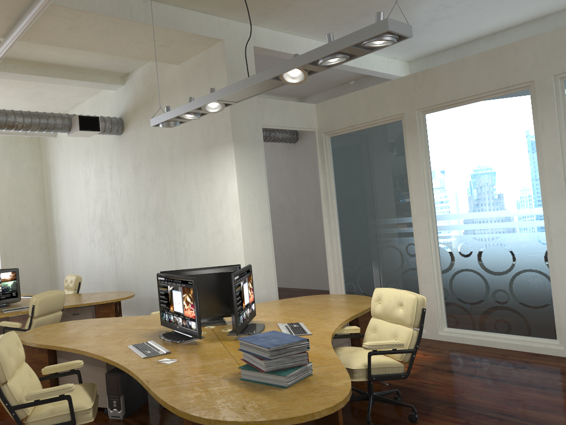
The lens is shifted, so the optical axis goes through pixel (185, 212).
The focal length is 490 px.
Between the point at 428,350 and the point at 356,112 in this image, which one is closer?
the point at 428,350

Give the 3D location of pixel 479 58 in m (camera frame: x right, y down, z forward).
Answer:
(3.40, -1.77, 5.66)

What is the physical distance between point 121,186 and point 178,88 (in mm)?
2322

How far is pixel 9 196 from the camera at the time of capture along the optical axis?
11517mm

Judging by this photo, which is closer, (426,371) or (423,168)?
(426,371)

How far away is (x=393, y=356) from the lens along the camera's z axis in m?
3.98

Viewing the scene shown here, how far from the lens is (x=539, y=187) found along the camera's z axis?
532 centimetres

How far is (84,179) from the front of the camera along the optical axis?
10.1 meters

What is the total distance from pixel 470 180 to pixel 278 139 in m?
5.58

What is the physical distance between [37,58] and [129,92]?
171cm

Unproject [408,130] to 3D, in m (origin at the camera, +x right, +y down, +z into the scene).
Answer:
(2.91, -1.06, 6.38)

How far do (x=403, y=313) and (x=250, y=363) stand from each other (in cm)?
166

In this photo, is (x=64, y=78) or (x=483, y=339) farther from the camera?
(x=64, y=78)

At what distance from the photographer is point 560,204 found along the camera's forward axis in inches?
201

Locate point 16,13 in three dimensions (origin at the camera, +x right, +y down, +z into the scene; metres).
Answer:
(-1.80, -2.12, 5.24)

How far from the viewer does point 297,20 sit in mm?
6849

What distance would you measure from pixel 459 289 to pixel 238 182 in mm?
3022

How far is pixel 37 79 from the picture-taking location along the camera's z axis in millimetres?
7946

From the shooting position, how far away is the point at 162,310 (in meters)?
4.65

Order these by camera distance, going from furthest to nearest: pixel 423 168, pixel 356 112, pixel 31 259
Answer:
1. pixel 31 259
2. pixel 356 112
3. pixel 423 168

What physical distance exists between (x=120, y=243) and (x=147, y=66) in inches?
126

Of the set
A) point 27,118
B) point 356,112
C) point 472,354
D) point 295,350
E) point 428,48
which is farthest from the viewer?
point 428,48

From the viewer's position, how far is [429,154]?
246 inches
